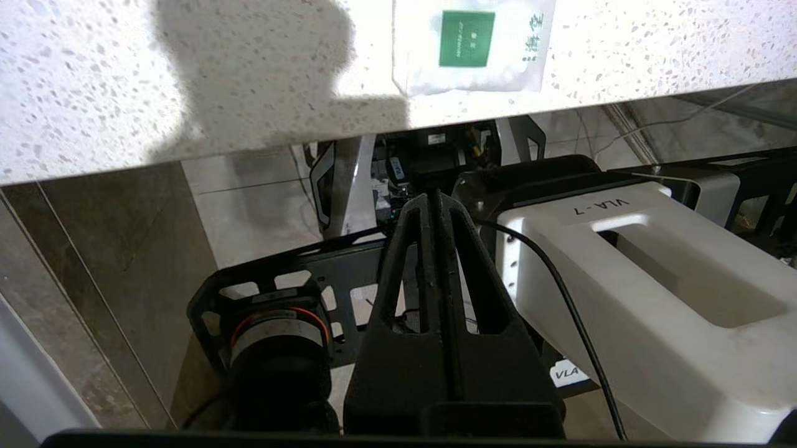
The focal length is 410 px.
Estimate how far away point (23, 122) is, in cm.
20.9
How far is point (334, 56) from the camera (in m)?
0.229
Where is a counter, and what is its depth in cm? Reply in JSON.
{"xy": [93, 94], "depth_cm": 21.0}
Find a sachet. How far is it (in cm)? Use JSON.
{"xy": [473, 47], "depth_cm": 22.9}
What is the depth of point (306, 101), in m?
0.237
